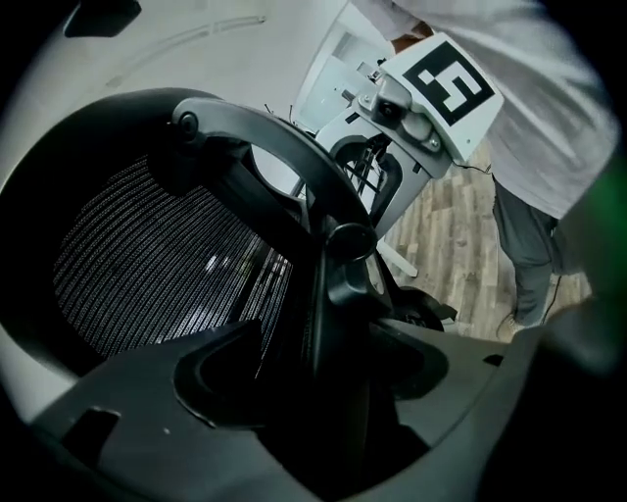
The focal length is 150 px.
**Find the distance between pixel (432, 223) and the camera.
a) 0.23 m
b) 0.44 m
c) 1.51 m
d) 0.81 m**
c)

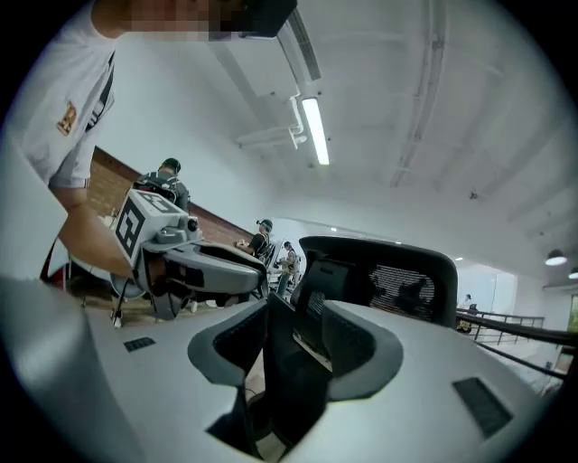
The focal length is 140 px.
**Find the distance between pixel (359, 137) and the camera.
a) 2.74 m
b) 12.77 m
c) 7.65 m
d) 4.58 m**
a)

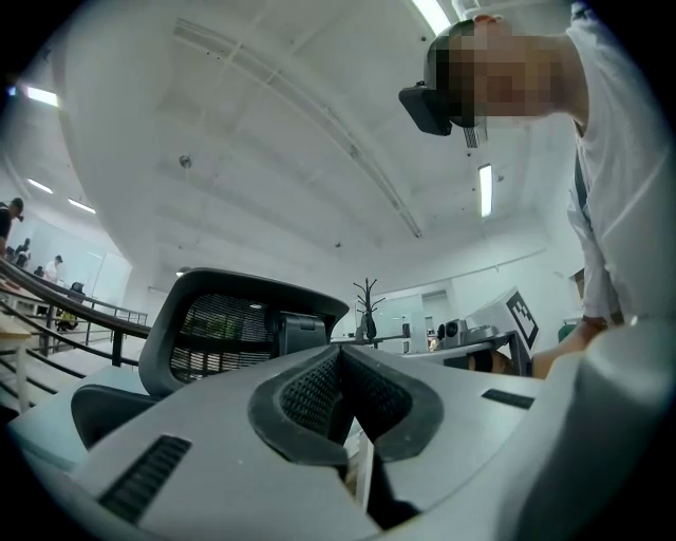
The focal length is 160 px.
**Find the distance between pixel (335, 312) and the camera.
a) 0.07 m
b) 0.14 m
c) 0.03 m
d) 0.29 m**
d)

